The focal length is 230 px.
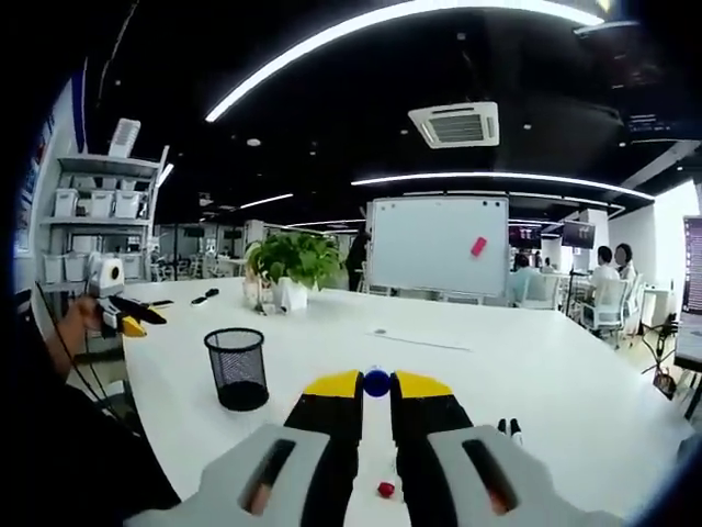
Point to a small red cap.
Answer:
(385, 489)

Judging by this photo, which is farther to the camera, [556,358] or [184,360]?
[556,358]

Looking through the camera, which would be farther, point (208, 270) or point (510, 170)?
point (208, 270)

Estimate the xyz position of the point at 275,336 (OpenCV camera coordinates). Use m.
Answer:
(-0.242, 0.179, 0.556)

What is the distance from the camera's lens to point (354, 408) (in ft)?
0.227

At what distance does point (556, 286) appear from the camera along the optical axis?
1.923m

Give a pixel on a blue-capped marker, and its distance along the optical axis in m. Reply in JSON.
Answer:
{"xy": [377, 382], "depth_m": 0.105}

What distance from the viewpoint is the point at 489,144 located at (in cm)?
234.9

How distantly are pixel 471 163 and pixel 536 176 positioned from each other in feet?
4.383

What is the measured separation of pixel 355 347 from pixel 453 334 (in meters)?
0.293

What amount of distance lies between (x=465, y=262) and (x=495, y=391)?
1.096 metres

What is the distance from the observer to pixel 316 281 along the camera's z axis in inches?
33.83

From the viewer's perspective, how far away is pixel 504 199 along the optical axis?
46.12 inches

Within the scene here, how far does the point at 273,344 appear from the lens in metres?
0.501

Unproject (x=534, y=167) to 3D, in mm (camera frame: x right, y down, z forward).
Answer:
(2802, -1694, 2864)

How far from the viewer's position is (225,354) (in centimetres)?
22.9

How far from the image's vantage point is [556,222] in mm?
4363

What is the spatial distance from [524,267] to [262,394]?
9.145ft

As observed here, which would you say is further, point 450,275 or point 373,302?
point 450,275
